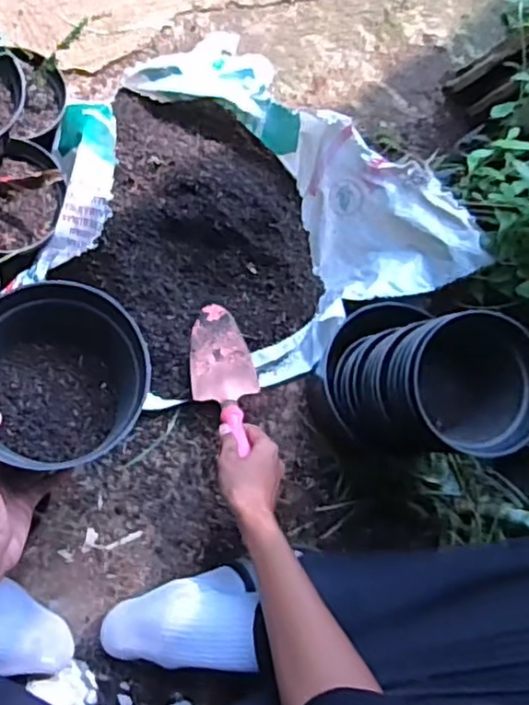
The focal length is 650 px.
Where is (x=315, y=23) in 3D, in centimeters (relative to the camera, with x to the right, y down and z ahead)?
(6.7, -50.0, 102.2)

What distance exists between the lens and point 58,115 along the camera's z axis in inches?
31.50

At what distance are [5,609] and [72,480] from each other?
179 millimetres

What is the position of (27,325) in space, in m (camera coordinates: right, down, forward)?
(-0.257, -0.029, 0.662)

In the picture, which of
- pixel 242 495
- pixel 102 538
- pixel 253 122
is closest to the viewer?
pixel 242 495

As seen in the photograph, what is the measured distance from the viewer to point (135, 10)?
930 mm

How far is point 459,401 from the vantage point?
2.404 ft

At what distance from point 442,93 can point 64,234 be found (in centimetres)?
63.5

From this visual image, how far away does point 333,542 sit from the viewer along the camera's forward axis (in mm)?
845

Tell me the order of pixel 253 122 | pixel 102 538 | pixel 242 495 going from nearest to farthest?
pixel 242 495, pixel 102 538, pixel 253 122

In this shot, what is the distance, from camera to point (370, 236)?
34.50 inches

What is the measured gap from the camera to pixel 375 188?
0.851 metres

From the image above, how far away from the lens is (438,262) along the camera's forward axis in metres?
0.821

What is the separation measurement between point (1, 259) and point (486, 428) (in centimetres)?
55.4

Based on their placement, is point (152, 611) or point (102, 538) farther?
point (102, 538)

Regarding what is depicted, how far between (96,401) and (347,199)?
0.429 meters

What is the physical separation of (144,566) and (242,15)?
802 millimetres

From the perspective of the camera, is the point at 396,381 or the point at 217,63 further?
the point at 217,63

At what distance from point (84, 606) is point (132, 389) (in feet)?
1.035

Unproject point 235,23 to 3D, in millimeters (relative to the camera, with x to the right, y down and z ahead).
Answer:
(-52, -491, 980)

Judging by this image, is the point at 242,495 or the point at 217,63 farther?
the point at 217,63

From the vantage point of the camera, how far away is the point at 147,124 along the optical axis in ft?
2.705

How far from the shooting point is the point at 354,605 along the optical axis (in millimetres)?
600
